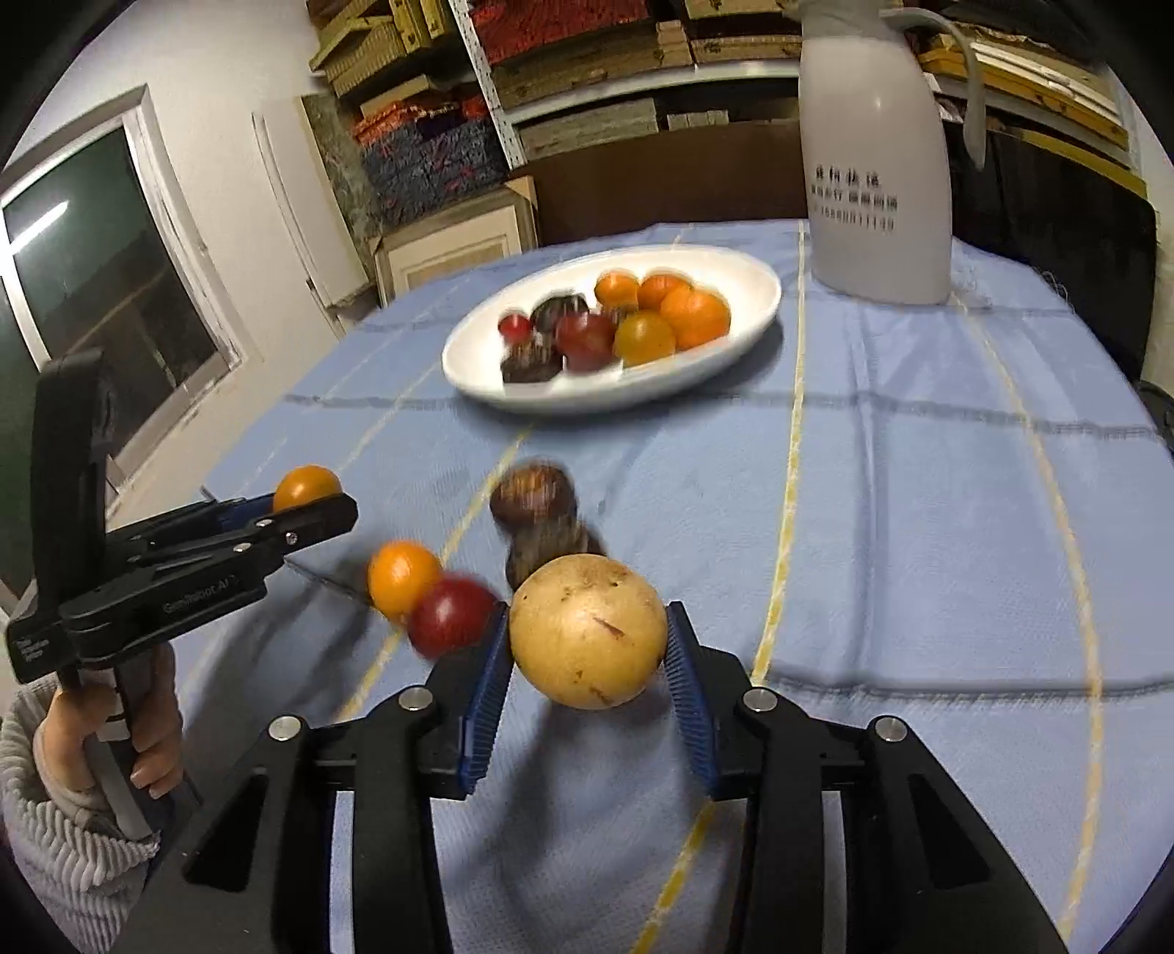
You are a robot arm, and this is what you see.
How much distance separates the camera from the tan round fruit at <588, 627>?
3.9in

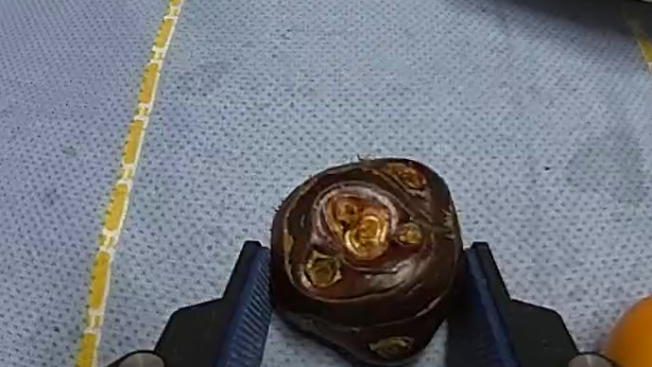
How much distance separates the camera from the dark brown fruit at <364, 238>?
4.3in

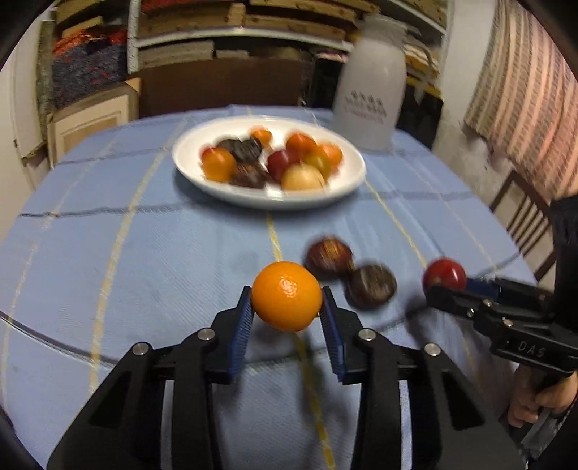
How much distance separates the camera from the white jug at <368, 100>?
13.2in

